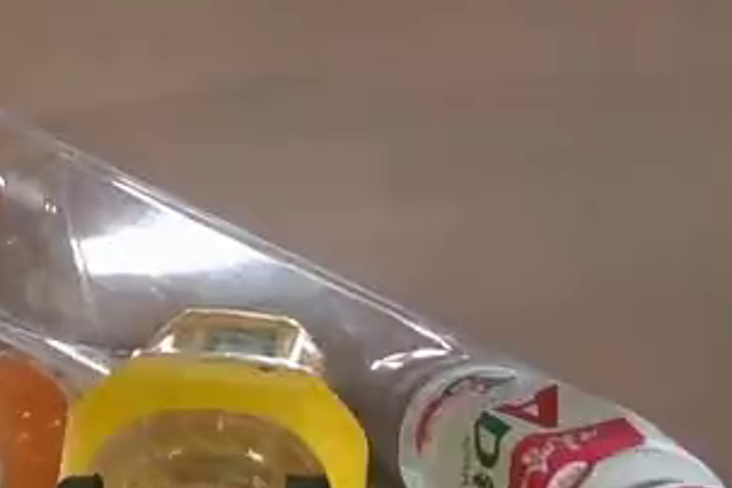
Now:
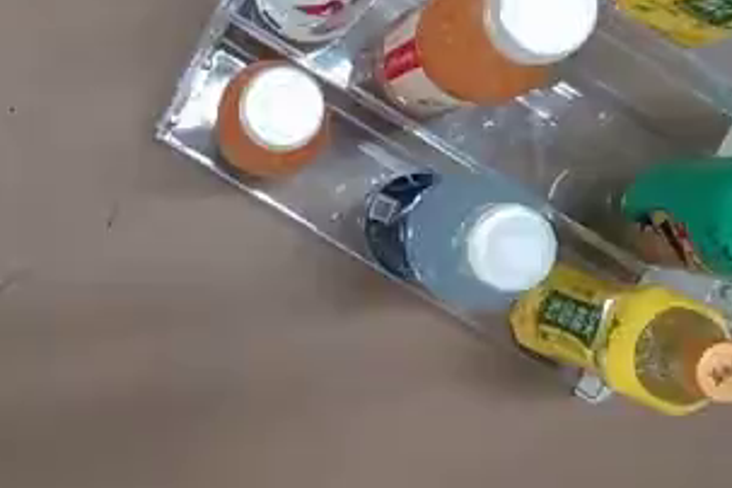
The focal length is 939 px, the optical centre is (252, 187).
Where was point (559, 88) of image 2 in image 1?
hidden
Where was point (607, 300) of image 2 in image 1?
out of view
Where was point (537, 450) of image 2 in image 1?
out of view
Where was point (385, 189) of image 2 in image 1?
out of view
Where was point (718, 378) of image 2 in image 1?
out of view
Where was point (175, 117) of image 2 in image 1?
out of view
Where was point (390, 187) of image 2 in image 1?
out of view
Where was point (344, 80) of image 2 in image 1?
out of view
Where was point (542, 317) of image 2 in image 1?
out of view
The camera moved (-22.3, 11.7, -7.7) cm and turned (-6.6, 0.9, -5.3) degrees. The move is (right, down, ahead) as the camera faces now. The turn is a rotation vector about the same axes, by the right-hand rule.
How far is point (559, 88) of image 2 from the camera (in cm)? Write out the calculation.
Same point in image 1: hidden, so can't triangulate
Depth ≈ 57.9 cm
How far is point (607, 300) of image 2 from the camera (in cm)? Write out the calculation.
Same point in image 1: out of view, so can't triangulate
Depth ≈ 51.8 cm
